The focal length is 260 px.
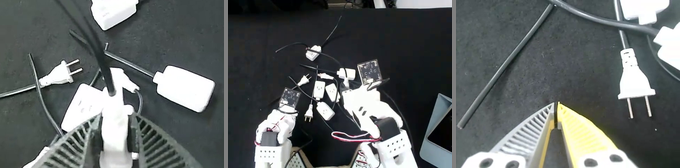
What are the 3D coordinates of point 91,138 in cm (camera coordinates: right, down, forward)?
(-0.9, 2.4, 11.4)

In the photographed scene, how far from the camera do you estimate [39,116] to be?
27.5 cm

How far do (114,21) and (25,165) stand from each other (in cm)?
18.0

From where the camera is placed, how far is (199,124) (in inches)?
9.44

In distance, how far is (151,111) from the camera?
0.254m

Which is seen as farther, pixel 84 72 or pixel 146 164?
pixel 84 72

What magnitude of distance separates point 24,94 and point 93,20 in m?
0.119

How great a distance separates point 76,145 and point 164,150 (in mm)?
36

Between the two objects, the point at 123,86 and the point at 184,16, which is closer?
the point at 123,86

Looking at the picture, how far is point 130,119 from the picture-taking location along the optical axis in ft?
0.420

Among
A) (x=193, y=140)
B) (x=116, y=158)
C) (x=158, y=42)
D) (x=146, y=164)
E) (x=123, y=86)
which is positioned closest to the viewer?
(x=146, y=164)

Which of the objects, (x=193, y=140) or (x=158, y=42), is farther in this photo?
(x=158, y=42)

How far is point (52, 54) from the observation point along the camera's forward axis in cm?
30.7

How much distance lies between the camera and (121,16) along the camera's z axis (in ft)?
0.989

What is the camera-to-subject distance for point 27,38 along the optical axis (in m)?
0.324

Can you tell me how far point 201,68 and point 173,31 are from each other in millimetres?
56

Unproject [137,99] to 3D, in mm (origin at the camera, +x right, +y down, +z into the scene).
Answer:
(26, 16, 262)

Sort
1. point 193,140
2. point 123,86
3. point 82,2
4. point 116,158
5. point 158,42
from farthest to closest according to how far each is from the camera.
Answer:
point 82,2
point 158,42
point 123,86
point 193,140
point 116,158

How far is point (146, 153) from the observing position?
10.1 cm

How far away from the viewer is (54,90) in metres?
0.285

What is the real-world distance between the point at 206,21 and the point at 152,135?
0.713 feet

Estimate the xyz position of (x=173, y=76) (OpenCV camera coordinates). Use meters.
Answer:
(0.058, -0.007, 0.242)

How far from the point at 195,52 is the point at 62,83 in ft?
0.486
